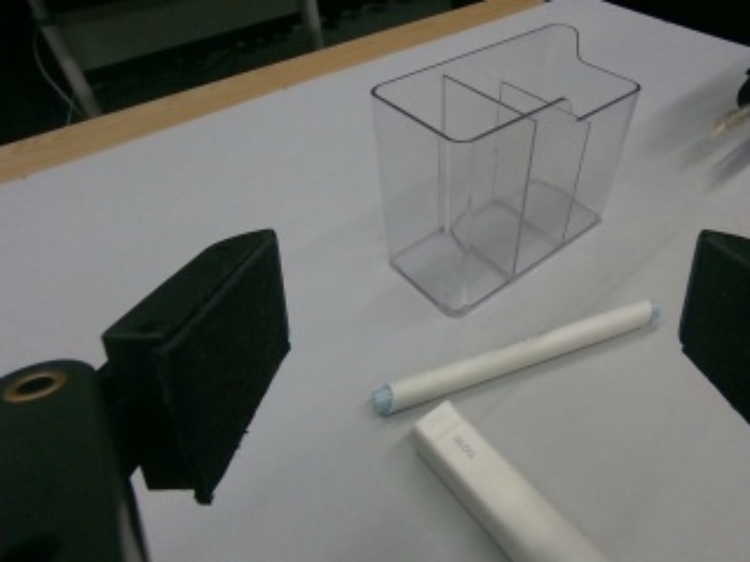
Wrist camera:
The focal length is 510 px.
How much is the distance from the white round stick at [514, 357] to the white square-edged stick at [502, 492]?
About 0.069 metres
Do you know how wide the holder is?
About 0.133 metres
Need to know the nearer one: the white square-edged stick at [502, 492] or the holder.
The white square-edged stick
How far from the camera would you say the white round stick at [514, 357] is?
About 0.235 metres
